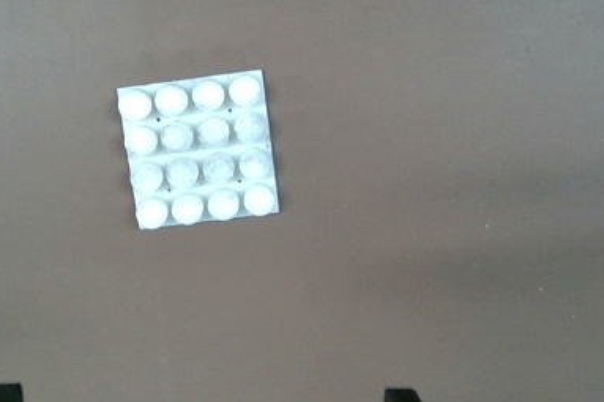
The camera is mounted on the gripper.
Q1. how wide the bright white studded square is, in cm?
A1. approximately 12.6 cm

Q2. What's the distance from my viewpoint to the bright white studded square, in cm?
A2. approximately 53.3 cm

